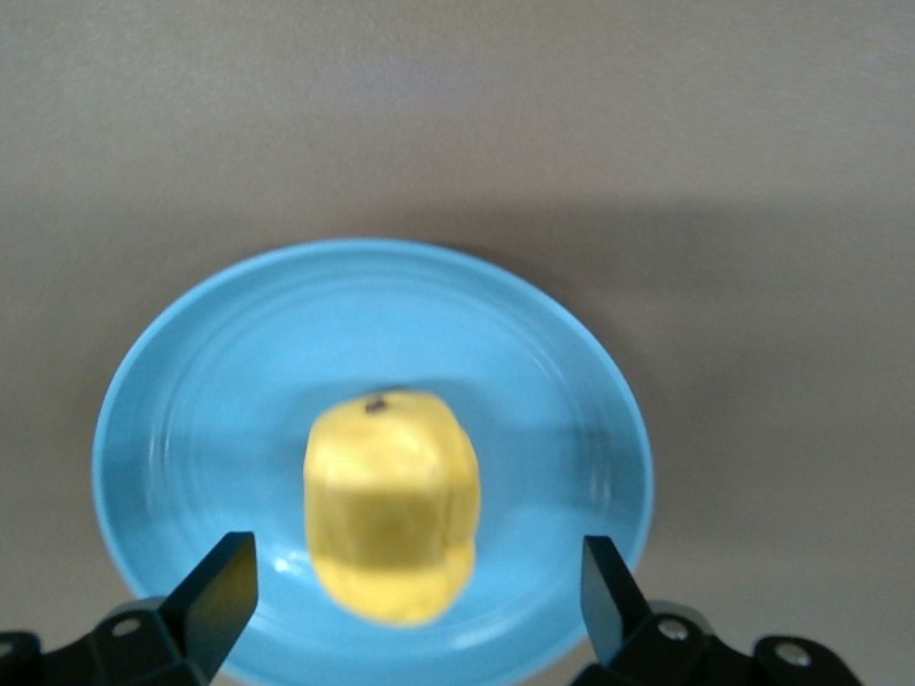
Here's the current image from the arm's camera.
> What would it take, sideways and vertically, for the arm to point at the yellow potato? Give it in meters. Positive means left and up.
[+0.010, +0.020]
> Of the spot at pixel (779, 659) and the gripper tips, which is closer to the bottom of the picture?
the spot at pixel (779, 659)
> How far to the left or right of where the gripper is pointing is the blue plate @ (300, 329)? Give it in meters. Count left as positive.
+0.045
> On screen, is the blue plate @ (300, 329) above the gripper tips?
yes
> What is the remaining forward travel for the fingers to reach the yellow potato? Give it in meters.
0.007
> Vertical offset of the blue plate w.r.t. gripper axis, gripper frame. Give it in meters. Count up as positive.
+0.061
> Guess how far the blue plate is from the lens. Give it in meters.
0.193
